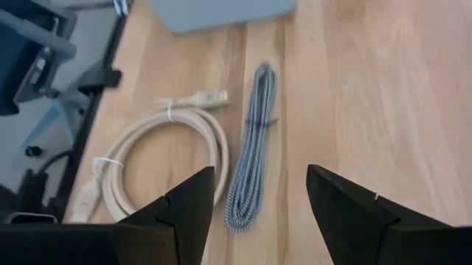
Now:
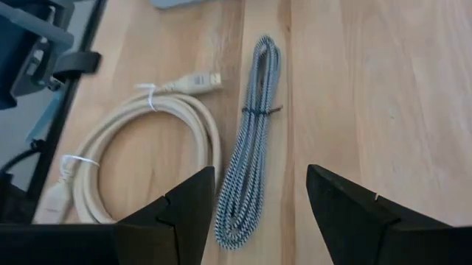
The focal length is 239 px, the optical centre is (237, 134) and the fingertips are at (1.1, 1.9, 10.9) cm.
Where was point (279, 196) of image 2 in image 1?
[275, 191]
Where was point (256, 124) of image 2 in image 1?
[257, 134]
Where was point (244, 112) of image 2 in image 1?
[247, 124]
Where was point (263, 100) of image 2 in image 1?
[263, 114]
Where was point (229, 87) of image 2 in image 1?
[234, 103]
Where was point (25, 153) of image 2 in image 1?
[57, 156]
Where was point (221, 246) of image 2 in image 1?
[230, 229]
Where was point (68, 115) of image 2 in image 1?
[93, 124]
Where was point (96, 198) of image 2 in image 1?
[122, 193]
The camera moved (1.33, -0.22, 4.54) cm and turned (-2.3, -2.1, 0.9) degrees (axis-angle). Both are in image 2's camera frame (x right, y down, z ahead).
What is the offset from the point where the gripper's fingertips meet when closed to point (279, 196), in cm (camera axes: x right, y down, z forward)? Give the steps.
Same point in image 1: (275, 191)
Lens distortion: small
Without the rotation = (275, 191) rotated by (2.3, 2.1, -0.9) degrees = (284, 181)
Parallax in y = 181 - 196 = -15 px
Pixels from centre = 181 - 134 = 47 px
Depth = (focal length * move down - pixels from centre * move ahead) / parallax = (239 * (-0.22) - 47 * 4.54) / (-15) = (-52.58 - 213.38) / (-15) = -265.96 / (-15) = 17.7 cm
Right of the camera = (x - centre x) * depth / focal length = (279 - 237) * 17.7 / 239 = 3.1 cm
Down from the camera = (y - centre y) * depth / focal length = (196 - 134) * 17.7 / 239 = 4.6 cm
From the fingertips = (right, down, depth) - fingertips = (3.1, 4.6, 17.7) - (1.1, 1.9, 10.9) = (2.0, 2.7, 6.8) cm
Between the fingers? no
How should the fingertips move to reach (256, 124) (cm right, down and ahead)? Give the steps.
Same point in image 1: (257, 134)
Lens distortion: small
Without the rotation = (257, 134) rotated by (2.3, 2.1, -0.9) degrees = (266, 124)
Parallax in x = 266 - 256 = 10 px
Pixels from centre = 266 - 237 = 29 px
Depth = (focal length * move right - pixels from centre * move ahead) / parallax = (239 * 1.33 - 29 * 4.54) / 10 = (317.87 - 131.66) / 10 = 186.21 / 10 = 18.6 cm
Right of the camera = (x - centre x) * depth / focal length = (256 - 237) * 18.6 / 239 = 1.5 cm
Down from the camera = (y - centre y) * depth / focal length = (124 - 134) * 18.6 / 239 = -0.8 cm
From the fingertips = (right, down, depth) - fingertips = (1.5, -0.8, 18.6) - (1.1, 1.9, 10.9) = (0.4, -2.7, 7.7) cm
Between the fingers? no
